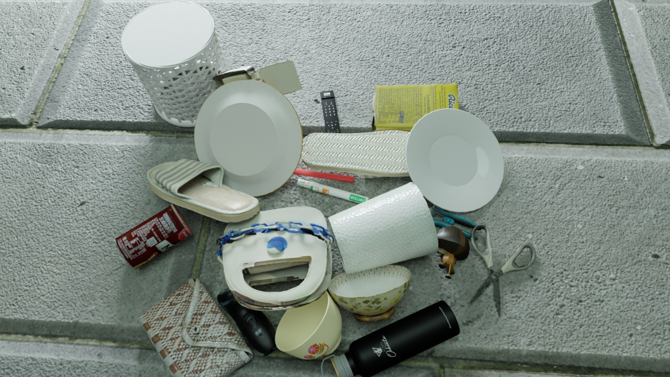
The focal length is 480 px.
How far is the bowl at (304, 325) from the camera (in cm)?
79.1
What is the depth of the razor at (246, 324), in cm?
81.6
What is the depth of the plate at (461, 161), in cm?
93.8
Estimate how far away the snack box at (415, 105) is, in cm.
101.7
